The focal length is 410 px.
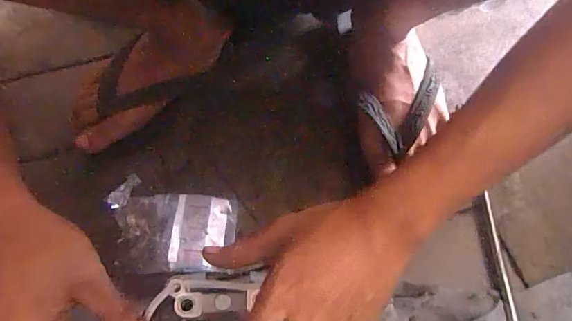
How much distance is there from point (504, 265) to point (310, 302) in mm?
230

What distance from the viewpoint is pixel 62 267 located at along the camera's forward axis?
0.266 metres

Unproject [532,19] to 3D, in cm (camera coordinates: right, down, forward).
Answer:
(30.8, -17.7, 51.6)

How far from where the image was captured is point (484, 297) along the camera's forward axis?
14.04 inches

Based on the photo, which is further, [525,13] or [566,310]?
[525,13]

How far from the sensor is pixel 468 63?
1.612ft

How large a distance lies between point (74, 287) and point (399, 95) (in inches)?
12.39

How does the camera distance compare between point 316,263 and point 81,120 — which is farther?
point 81,120

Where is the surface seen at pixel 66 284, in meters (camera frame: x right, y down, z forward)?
(-0.139, 0.078, 0.260)

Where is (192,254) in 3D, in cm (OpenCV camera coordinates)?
(-8.8, 8.9, 38.7)

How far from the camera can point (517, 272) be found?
1.249ft

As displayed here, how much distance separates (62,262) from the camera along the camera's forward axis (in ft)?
0.877

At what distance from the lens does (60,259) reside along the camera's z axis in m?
0.268

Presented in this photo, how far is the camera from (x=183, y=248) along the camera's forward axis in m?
0.386

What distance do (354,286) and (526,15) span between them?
0.453 meters

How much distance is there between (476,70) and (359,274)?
34.4 centimetres

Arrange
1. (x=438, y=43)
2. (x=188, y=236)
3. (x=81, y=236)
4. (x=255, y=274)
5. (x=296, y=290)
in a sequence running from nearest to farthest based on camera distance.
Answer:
(x=296, y=290) → (x=81, y=236) → (x=255, y=274) → (x=188, y=236) → (x=438, y=43)

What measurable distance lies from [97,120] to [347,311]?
1.059 ft

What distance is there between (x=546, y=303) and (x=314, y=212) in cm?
24.7

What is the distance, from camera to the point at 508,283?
1.209 ft

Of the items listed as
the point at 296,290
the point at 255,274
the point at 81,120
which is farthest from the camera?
the point at 81,120

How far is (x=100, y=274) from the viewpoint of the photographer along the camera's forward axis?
0.270 metres

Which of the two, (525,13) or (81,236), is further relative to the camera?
(525,13)
